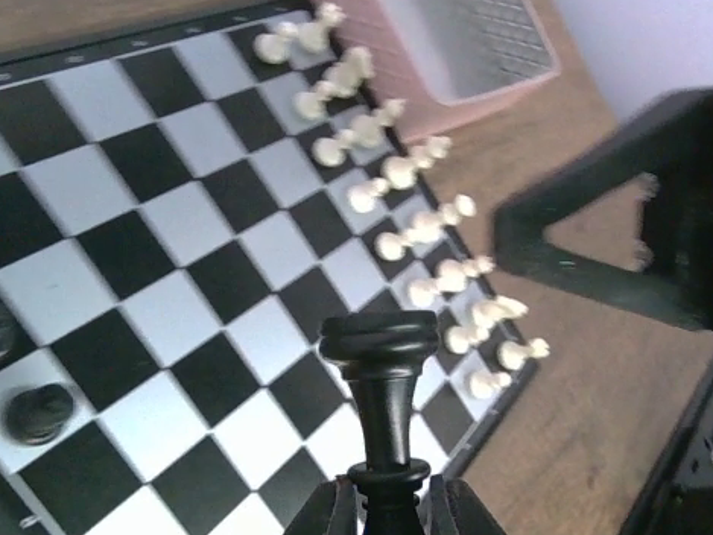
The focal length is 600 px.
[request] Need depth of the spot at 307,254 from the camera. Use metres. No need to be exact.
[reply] 0.30 metres from the camera.
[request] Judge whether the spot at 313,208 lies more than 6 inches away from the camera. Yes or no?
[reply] Yes.
